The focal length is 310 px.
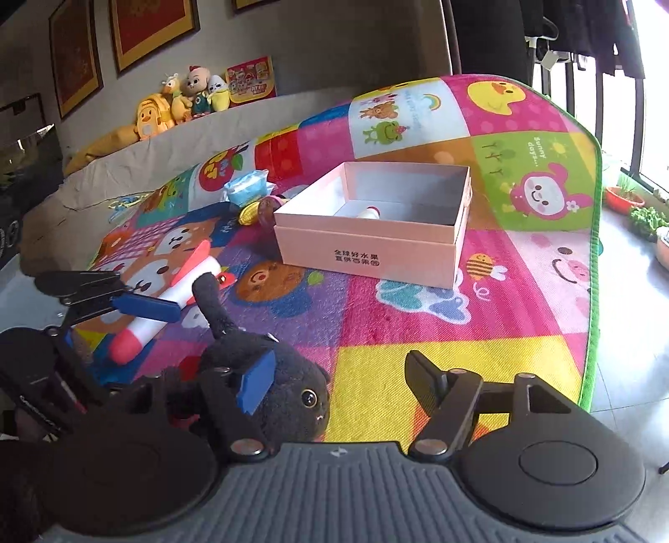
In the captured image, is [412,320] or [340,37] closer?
[412,320]

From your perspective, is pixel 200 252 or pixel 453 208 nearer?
pixel 200 252

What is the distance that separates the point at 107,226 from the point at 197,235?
96.7 cm

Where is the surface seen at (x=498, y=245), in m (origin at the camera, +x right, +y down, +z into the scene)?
(0.197, -0.044, 0.348)

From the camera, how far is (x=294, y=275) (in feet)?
1.176

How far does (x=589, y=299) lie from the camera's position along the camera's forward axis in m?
0.252

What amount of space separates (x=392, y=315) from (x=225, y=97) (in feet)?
4.852

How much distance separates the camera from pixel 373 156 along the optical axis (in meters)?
0.499

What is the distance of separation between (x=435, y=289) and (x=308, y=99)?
1.060 m

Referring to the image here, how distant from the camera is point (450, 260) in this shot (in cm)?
27.7

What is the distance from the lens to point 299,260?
36.1cm

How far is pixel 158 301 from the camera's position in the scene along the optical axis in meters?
0.217

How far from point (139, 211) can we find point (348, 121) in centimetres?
61.2

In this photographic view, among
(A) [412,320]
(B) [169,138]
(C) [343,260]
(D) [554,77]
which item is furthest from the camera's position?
(D) [554,77]

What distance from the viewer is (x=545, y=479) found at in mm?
38

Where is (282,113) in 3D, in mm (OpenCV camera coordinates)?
(-225, -666, 1101)

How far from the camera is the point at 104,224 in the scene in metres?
1.118
